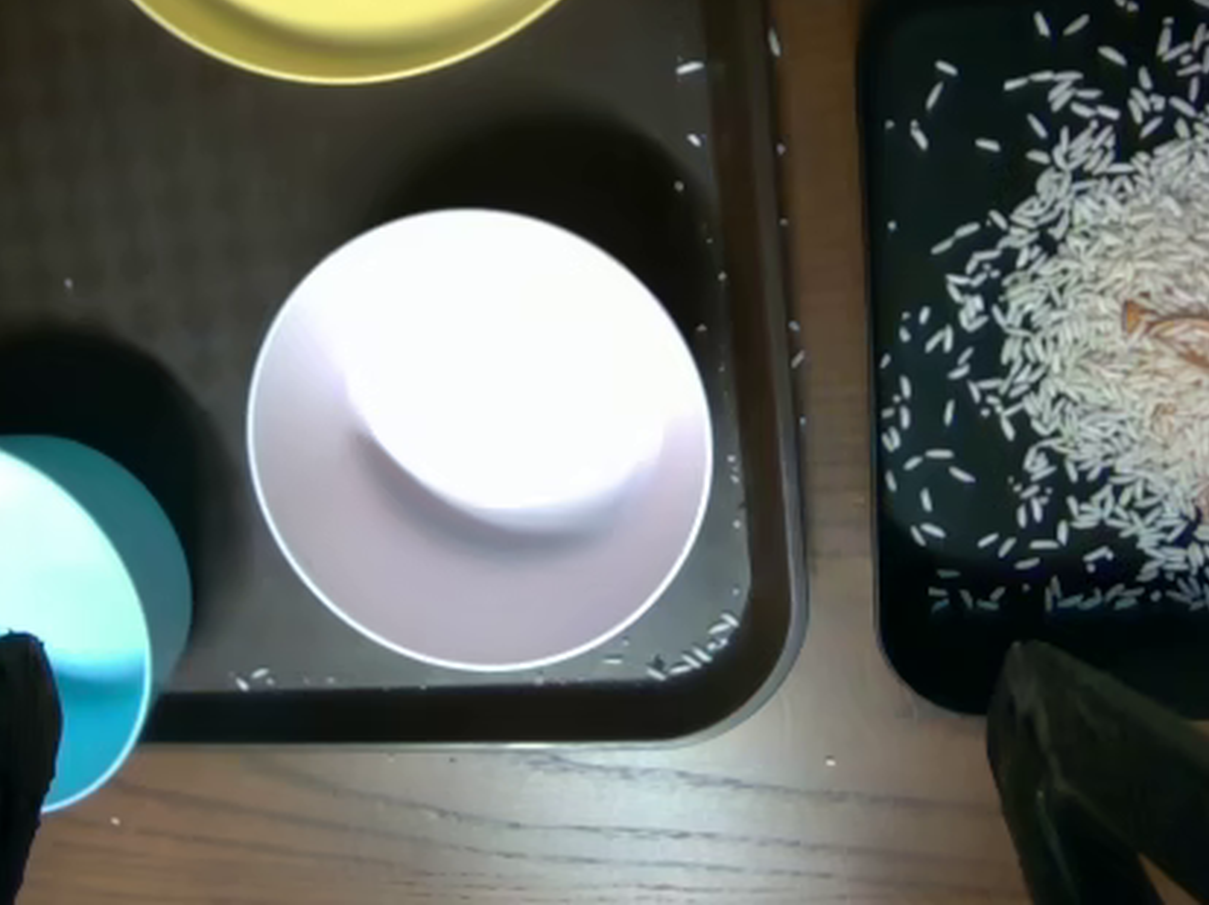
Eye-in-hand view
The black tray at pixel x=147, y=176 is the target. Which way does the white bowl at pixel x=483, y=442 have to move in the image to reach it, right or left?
left
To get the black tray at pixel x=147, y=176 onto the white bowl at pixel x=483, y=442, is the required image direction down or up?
down
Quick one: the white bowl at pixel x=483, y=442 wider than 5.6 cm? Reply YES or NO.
YES.
